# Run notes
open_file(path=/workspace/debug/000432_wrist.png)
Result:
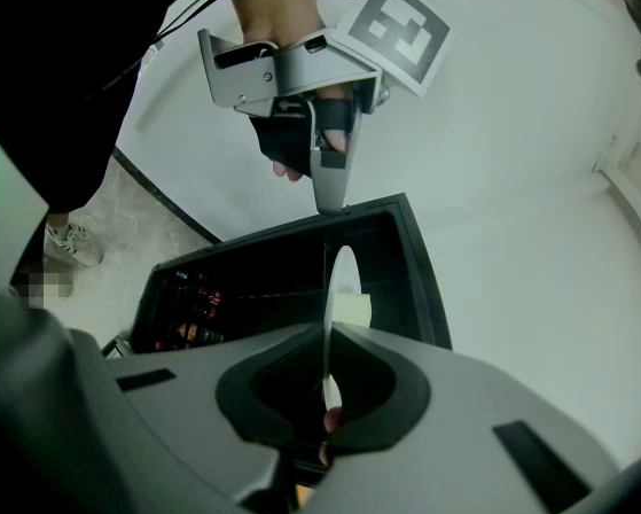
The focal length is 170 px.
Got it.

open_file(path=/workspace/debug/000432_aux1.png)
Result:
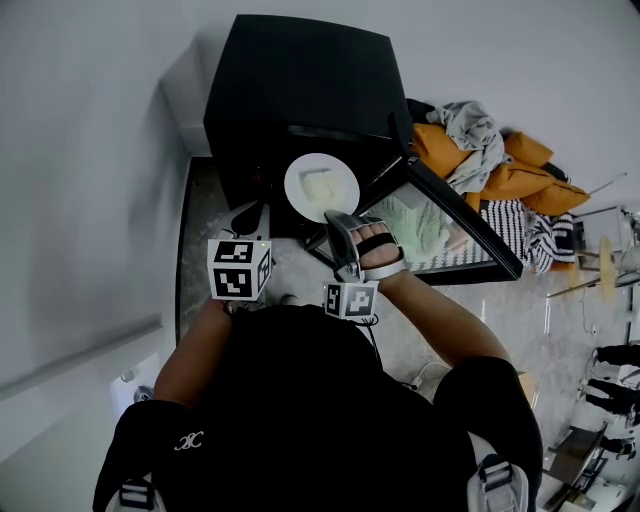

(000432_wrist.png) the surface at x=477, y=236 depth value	60 cm
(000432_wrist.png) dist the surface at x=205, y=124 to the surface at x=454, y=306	117 cm
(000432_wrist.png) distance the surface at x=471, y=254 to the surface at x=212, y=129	116 cm
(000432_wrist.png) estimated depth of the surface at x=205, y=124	48 cm
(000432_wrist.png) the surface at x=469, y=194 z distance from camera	61 cm
